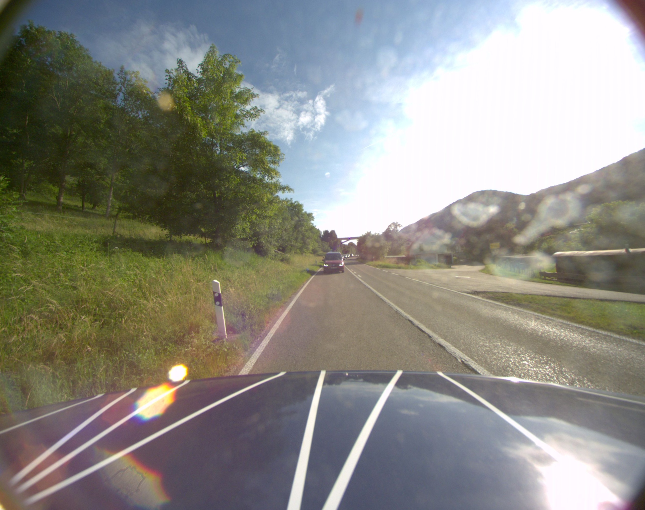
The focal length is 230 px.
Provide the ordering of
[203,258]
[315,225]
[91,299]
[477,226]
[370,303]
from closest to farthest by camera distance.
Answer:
[91,299] → [370,303] → [203,258] → [315,225] → [477,226]

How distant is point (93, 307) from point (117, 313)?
43 cm

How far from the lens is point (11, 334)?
11.0 ft

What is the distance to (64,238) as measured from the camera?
7245 millimetres

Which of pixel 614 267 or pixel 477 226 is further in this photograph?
pixel 477 226

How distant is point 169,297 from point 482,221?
6450 cm

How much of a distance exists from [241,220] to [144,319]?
1039cm

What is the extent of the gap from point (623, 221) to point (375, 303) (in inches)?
1711

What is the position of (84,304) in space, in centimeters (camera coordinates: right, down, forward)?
(-462, 90, 438)

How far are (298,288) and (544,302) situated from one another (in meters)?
9.04

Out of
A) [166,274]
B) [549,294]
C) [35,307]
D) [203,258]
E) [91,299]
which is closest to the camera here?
[35,307]

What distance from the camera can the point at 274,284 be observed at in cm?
1119

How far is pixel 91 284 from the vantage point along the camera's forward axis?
5271 mm

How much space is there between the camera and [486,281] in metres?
13.2

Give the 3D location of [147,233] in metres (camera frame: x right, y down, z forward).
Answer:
(-16.70, -2.25, 21.49)

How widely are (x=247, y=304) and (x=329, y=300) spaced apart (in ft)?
9.26

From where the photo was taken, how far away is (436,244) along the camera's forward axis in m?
54.0

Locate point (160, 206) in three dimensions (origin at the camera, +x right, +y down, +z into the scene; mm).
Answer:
(-8863, -2760, 12270)

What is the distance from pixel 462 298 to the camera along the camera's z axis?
25.2ft

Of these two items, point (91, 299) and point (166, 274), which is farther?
point (166, 274)

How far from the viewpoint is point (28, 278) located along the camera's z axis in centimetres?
472

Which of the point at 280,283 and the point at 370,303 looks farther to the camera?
the point at 280,283

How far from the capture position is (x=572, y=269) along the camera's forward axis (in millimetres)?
13984
